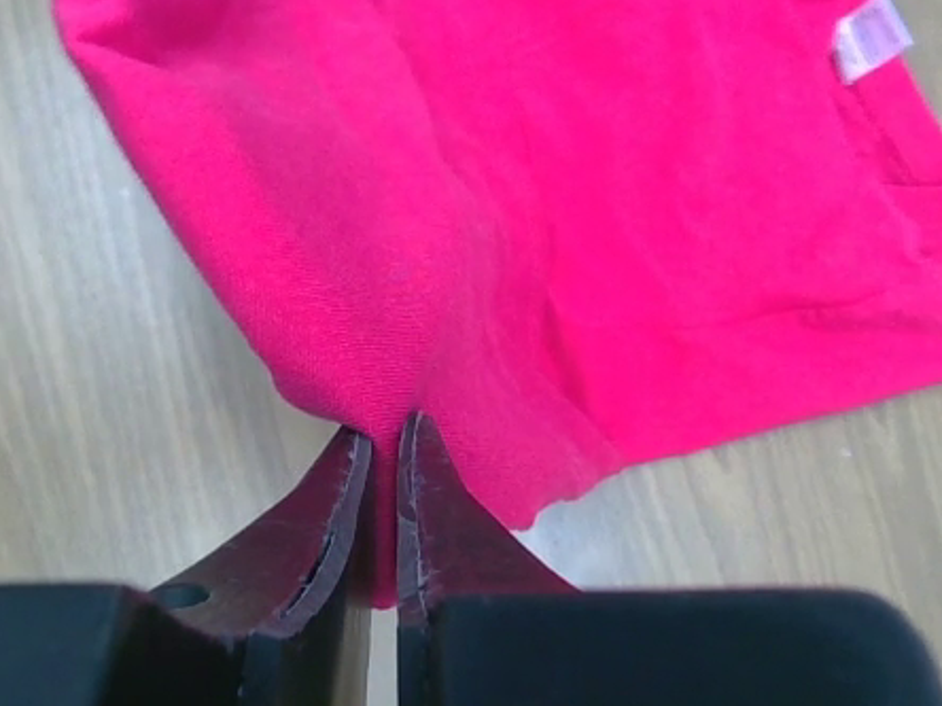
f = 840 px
Determine whether the small white label is narrower than 10 mm. Answer: no
